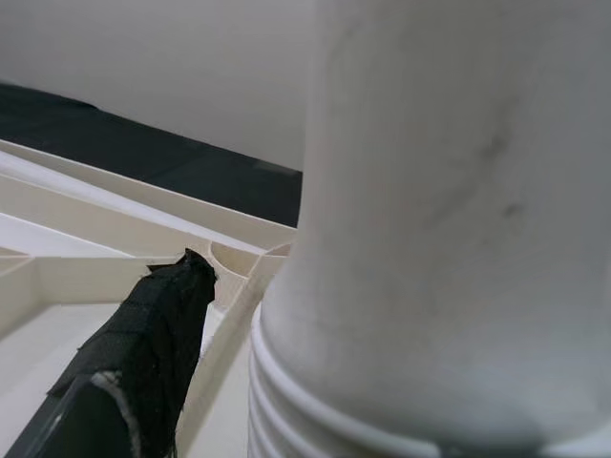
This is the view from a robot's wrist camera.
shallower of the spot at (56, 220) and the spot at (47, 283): the spot at (47, 283)
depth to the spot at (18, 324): 7 inches
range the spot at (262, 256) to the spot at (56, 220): 6 inches
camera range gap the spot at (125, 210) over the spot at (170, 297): 8 inches
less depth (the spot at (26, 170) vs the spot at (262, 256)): the spot at (262, 256)
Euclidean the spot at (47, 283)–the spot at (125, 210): 3 inches
